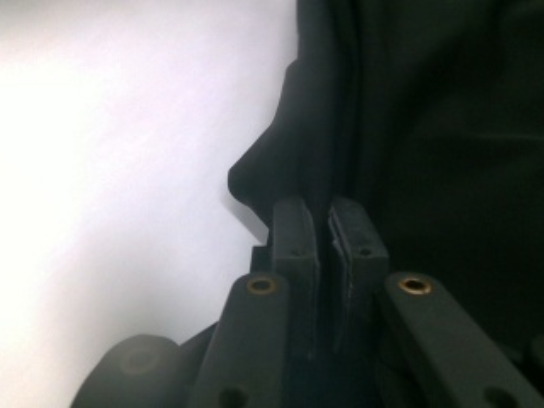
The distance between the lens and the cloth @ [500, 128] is 16.4 cm.
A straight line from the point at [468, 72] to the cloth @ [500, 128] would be 3.0 cm long.
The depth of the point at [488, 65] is 17.1 cm.
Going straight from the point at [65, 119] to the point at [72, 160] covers 2.2 cm.
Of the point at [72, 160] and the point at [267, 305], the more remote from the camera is the point at [72, 160].
